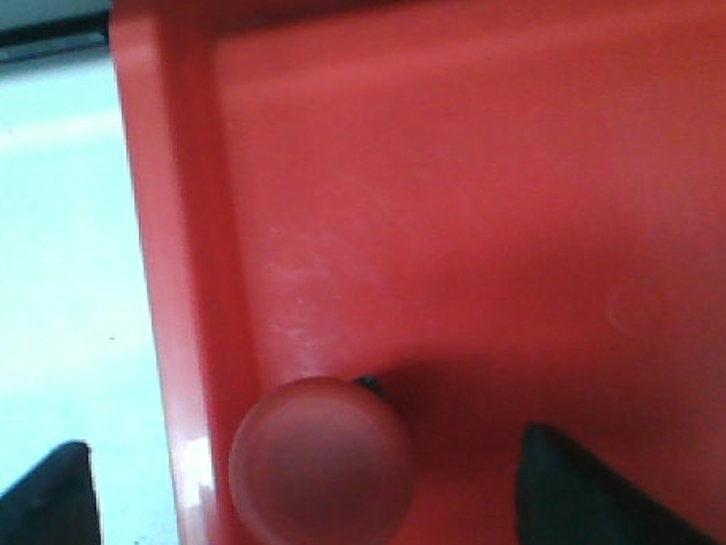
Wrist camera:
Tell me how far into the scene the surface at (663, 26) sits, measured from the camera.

24.3 cm.

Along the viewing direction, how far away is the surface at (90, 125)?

24.7 cm.

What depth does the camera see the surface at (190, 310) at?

20.6 cm.

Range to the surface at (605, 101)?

24.1 cm.

